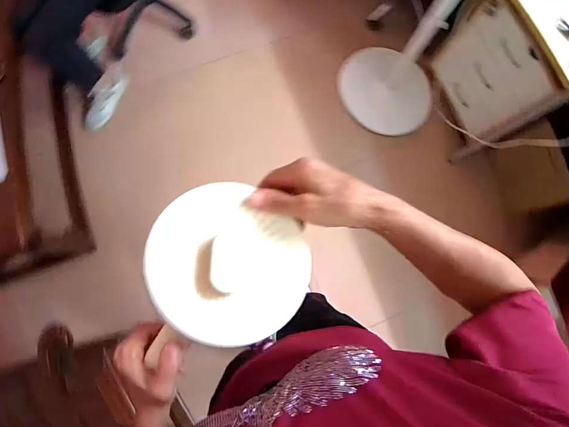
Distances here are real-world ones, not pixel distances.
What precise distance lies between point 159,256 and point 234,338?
99 millimetres

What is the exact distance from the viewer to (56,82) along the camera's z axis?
44.90 inches

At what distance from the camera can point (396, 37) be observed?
1.374 metres

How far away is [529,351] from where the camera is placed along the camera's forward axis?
0.222m

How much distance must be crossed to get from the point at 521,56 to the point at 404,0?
28.04 inches

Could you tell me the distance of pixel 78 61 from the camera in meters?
1.167

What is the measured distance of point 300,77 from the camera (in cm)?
139.0

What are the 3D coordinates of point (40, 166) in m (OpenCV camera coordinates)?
(-0.743, -0.122, 0.917)

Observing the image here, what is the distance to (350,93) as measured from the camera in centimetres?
134.3

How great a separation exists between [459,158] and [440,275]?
1.124 m

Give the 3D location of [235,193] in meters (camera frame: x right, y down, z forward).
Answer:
(-0.047, -0.019, 0.343)

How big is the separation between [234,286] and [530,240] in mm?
1300

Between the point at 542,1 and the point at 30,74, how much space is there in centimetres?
161.3

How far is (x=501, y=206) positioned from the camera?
1.215m

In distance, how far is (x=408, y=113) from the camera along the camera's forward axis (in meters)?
1.283

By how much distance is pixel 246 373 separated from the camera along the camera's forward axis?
59.2 cm

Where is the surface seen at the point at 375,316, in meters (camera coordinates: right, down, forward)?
(0.355, 0.415, 1.371)
